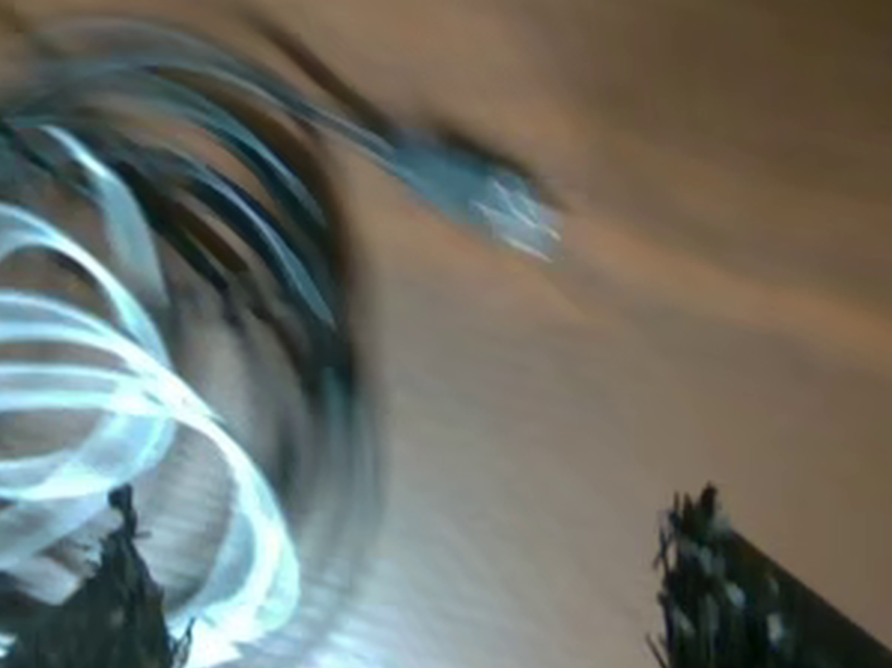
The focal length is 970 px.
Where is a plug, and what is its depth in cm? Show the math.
Position in the image: (451, 174)
Edges: (392, 145), (560, 229)
Apparent span = √((560 − 392)² + (229 − 145)²) = 188 px
Physical span ≈ 4.8 cm
Distance = focal length × physical span ÷ apparent span = 970 × 4.8 ÷ 188 = 24.8 cm
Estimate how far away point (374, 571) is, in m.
0.252
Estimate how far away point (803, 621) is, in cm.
7.4
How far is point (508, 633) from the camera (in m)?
0.251
